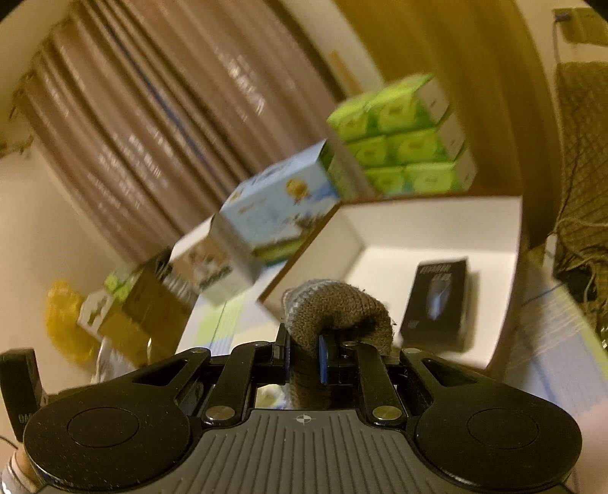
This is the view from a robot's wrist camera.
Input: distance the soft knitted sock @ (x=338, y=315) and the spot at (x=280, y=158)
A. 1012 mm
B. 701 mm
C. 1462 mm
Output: C
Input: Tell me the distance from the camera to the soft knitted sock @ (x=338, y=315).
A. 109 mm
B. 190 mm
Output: A
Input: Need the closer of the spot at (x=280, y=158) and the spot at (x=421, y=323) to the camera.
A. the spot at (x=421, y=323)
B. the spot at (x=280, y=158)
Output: A
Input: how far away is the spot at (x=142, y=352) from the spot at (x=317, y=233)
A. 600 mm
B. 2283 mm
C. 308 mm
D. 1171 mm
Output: D
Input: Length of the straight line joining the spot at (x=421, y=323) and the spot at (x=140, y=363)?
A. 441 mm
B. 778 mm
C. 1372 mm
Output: C
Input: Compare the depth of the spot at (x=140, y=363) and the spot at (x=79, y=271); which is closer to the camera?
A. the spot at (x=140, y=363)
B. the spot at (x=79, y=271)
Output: A
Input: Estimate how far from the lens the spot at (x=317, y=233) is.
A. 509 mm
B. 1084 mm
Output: A
